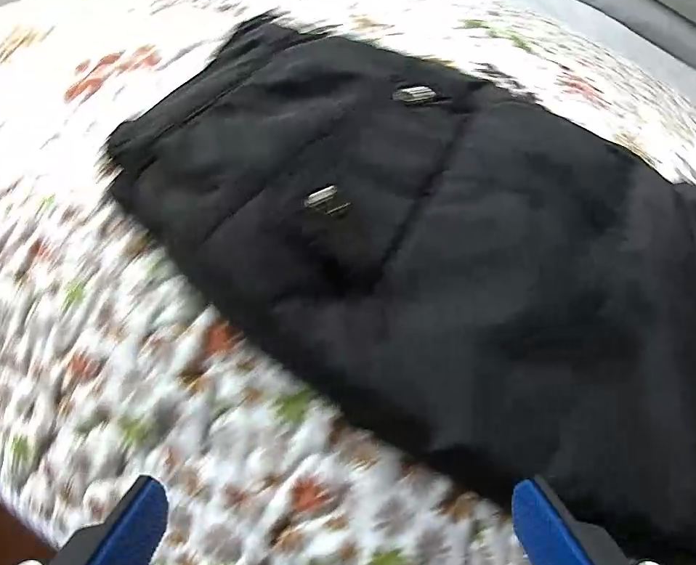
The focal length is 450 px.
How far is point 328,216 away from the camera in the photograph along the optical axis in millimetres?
159

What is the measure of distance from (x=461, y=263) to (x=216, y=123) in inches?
4.51

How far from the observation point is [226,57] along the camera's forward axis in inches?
8.35

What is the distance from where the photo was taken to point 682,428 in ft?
0.474

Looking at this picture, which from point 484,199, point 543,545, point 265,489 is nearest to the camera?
point 543,545

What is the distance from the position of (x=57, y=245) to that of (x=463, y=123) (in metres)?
0.207

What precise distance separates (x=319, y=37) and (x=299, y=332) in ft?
0.588

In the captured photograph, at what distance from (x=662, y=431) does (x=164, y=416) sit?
8.00 inches

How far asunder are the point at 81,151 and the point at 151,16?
24.4 centimetres

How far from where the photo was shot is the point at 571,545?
0.070m

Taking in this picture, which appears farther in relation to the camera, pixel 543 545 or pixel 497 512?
pixel 497 512

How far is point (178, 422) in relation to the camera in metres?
0.156

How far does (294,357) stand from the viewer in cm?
15.0

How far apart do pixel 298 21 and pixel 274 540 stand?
43.8cm

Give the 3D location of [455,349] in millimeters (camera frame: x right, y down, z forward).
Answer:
(37, 22, 147)

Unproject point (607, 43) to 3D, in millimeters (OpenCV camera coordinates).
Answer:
(451, -450, 614)

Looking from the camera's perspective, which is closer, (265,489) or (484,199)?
(265,489)

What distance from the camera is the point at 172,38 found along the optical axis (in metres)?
0.332

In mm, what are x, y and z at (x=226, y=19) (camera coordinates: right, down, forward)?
(-116, -266, 376)

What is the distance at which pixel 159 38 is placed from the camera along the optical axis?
32.9 cm

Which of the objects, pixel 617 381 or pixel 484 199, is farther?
pixel 484 199

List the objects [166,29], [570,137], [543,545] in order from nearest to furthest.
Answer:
[543,545]
[570,137]
[166,29]

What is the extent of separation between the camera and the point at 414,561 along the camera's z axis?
137 millimetres
